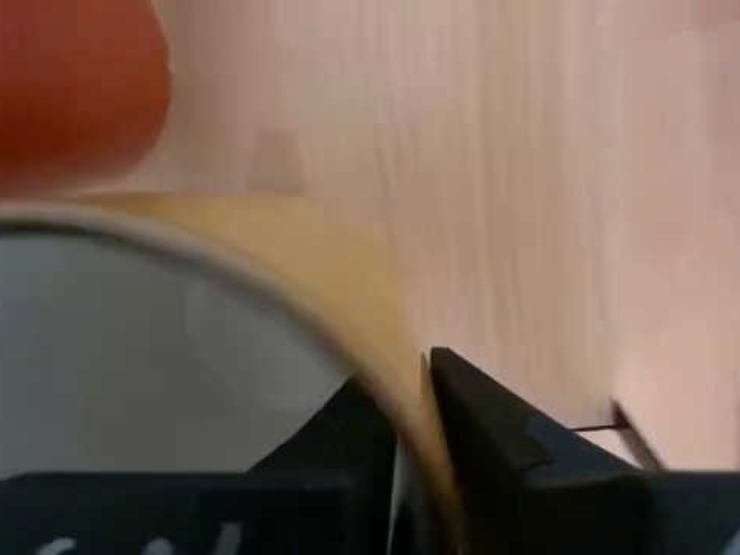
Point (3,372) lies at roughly 4.3 inches from the camera.
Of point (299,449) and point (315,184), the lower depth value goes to point (299,449).
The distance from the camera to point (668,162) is 7.5 inches.
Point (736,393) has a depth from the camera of 8.3 inches.
